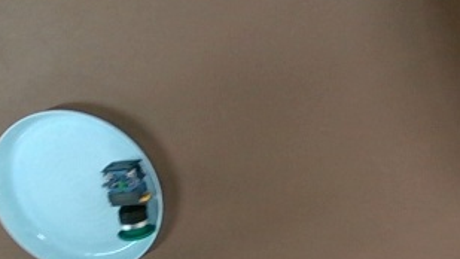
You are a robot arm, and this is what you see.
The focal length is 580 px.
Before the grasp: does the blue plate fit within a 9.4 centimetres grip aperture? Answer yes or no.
No
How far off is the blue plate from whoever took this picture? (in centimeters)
61.8
